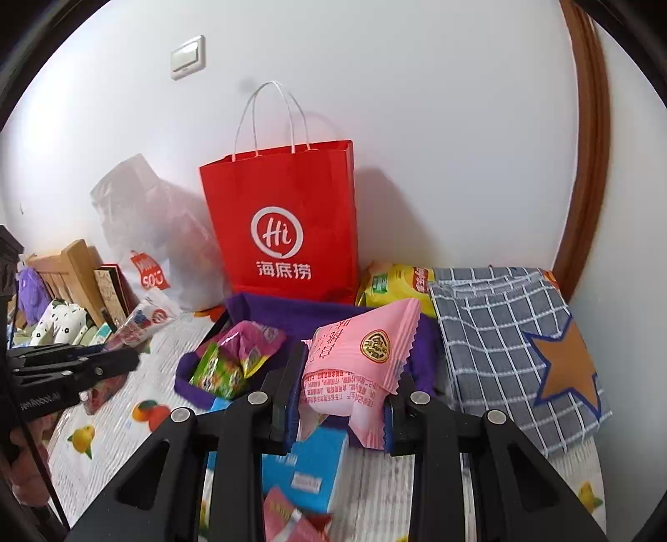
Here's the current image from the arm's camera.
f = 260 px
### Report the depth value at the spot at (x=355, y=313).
Somewhere near 40.4 cm.

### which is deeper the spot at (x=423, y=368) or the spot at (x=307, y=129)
The spot at (x=307, y=129) lies farther out.

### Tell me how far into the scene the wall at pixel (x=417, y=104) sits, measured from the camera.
The wall at pixel (x=417, y=104) sits about 33.4 cm away.

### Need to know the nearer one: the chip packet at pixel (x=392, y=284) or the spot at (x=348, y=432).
The spot at (x=348, y=432) is closest.

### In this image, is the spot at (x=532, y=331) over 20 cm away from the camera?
Yes.

